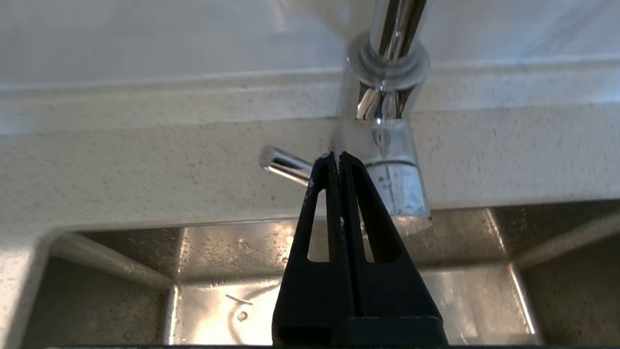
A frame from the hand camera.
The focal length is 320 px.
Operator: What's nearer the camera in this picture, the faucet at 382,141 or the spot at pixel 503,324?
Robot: The faucet at 382,141, I think.
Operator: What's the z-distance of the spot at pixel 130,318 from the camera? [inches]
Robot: I'd say 13.5 in.
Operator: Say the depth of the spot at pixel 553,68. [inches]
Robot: Roughly 9.4 in.
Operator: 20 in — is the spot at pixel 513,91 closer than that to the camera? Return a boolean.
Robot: True
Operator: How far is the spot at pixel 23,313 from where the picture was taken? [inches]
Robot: 8.7 in.
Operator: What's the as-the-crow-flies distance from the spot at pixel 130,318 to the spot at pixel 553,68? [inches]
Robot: It comes to 18.2 in.
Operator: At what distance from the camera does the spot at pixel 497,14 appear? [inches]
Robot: I'd say 7.6 in.
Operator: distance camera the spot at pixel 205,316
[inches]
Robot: 16.7 in or so.
